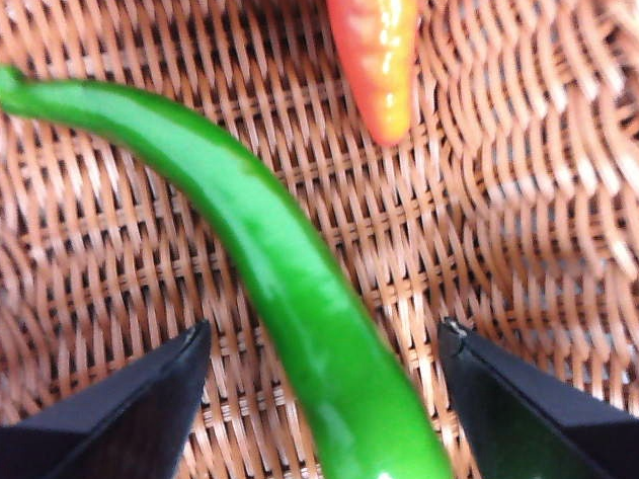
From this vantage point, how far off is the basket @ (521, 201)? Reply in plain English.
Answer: From the look of it, the basket @ (521, 201) is 0.139 m from the camera.
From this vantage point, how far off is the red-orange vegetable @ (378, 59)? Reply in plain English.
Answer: From the look of it, the red-orange vegetable @ (378, 59) is 0.129 m from the camera.
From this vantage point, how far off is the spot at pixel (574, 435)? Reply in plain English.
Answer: From the look of it, the spot at pixel (574, 435) is 0.064 m from the camera.
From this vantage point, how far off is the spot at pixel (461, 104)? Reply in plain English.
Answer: From the look of it, the spot at pixel (461, 104) is 0.149 m from the camera.
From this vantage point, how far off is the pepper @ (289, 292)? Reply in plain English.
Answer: From the look of it, the pepper @ (289, 292) is 0.114 m from the camera.
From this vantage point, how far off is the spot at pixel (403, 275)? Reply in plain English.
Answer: From the look of it, the spot at pixel (403, 275) is 0.150 m from the camera.
